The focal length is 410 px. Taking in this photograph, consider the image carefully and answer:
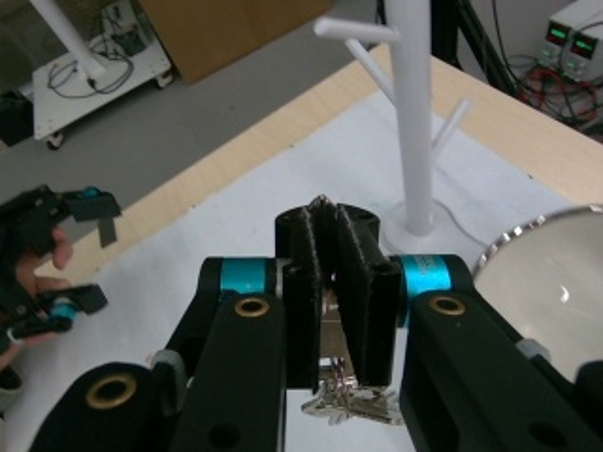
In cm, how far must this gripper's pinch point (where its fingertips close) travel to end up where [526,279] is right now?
20.7

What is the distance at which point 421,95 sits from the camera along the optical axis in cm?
22.7

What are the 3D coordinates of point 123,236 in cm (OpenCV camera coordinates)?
(-21.3, 1.2, 47.8)

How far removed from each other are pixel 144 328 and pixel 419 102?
307 millimetres

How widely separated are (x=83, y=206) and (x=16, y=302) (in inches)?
3.95

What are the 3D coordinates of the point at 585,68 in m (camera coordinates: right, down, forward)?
(0.801, -0.446, 1.194)

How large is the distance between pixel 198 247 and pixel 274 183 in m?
0.104

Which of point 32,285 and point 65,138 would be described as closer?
point 32,285

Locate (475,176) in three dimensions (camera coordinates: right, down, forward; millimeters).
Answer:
(156, -45, 376)

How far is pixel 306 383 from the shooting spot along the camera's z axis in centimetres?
8.3

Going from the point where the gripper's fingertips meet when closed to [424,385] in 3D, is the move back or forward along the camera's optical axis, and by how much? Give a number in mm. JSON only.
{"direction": "back", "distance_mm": 42}

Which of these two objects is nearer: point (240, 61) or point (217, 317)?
point (217, 317)

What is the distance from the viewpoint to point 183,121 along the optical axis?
1679 millimetres

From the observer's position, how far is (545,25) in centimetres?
152.1

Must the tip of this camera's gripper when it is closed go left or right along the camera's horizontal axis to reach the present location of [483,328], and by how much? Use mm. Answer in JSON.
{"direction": "right", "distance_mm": 26}

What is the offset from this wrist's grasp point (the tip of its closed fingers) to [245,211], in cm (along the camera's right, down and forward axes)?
(-6.1, -2.1, 31.3)

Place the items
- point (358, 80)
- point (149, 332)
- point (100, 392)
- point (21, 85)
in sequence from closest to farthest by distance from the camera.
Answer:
point (100, 392) < point (149, 332) < point (358, 80) < point (21, 85)

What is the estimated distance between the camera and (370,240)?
0.092 metres

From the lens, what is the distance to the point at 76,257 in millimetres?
480

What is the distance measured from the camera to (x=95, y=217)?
34.5cm

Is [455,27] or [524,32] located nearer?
[455,27]

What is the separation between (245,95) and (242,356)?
1722mm

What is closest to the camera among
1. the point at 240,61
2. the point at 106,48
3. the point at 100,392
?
the point at 100,392

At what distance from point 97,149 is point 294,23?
104.6 cm

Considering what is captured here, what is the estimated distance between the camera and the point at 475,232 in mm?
332

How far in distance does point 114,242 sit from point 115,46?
1883mm

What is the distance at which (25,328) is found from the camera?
0.256 meters
